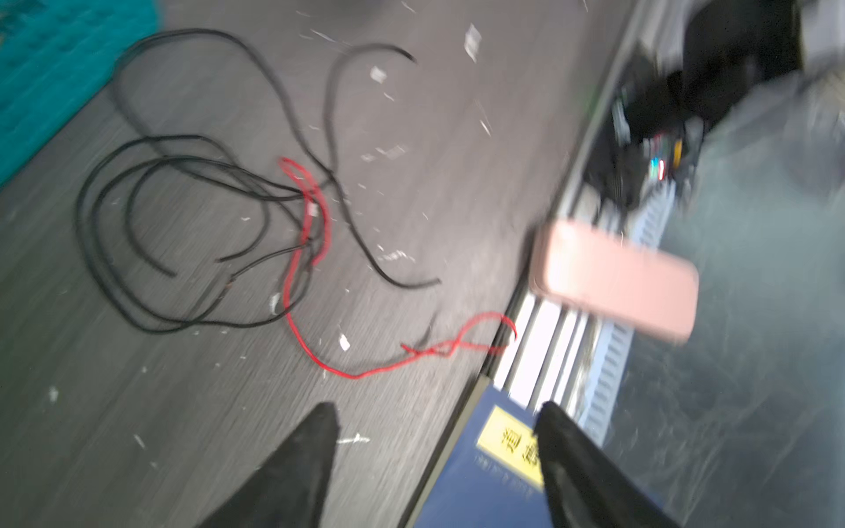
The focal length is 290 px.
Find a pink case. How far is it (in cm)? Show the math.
Pixel: (620, 281)
Edge pixels: (533, 249), (696, 307)
Size in the image = √((696 - 533)² + (307 - 249)²) = 173 px
Physical size ≈ 18.0 cm
Distance from the camera = focal length · physical size / size in the image = 290 · 18.0 / 173 = 30.2 cm
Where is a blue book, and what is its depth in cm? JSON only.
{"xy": [482, 488], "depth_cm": 23.2}
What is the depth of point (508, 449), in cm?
24.1
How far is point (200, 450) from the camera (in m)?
0.202
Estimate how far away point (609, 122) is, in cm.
34.3
